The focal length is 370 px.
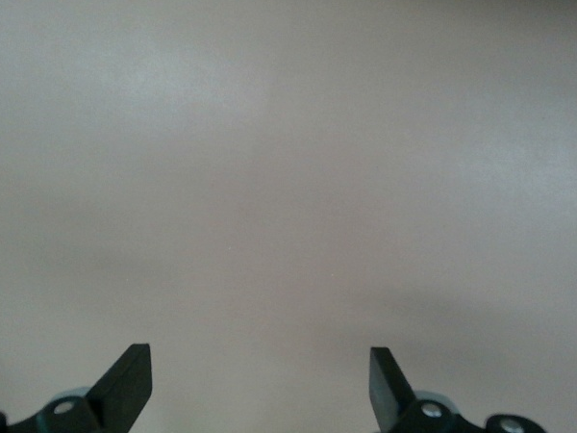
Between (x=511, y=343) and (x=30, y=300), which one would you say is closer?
(x=511, y=343)

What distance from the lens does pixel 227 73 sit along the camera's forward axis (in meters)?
0.532

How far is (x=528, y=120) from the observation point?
514mm

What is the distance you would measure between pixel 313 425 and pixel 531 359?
13.60 inches

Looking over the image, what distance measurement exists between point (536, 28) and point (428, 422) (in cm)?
58.8

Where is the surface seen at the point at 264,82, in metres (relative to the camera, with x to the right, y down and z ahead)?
(-0.034, -0.191, 0.530)

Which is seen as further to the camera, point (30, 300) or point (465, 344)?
point (30, 300)

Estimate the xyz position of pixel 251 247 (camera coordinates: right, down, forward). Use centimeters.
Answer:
(-5.5, 4.7, 55.8)

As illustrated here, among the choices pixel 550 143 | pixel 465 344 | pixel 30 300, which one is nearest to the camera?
pixel 550 143

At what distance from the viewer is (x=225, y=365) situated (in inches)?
22.89

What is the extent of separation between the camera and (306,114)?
1.745 feet

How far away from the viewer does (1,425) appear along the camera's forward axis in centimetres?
10.4

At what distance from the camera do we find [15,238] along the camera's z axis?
22.81 inches

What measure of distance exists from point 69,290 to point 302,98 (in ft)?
1.531

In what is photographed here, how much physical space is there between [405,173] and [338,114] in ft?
0.418

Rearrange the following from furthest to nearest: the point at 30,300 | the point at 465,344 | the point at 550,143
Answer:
the point at 30,300, the point at 465,344, the point at 550,143

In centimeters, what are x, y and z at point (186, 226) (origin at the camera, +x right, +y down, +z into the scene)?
(-15.4, 1.5, 56.0)

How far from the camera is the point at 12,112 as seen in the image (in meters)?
0.557

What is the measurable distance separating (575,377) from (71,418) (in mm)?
682

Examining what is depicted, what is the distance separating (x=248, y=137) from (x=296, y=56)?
0.132 metres

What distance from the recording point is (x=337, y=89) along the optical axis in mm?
525

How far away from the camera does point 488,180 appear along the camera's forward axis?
0.526 metres
